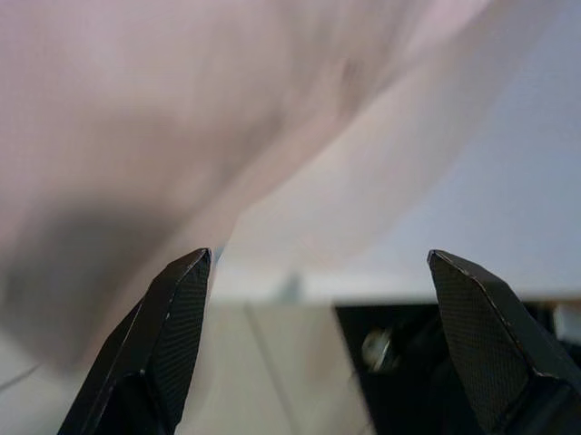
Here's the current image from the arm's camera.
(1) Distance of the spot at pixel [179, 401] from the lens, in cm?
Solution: 8.2 cm
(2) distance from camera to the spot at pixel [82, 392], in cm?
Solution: 6.4 cm
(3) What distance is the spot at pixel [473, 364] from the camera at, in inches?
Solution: 3.3 in
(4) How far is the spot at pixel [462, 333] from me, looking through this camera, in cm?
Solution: 9.1 cm
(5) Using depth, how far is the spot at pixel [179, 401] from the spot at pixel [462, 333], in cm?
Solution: 6.9 cm
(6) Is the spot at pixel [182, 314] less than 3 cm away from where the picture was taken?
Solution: no
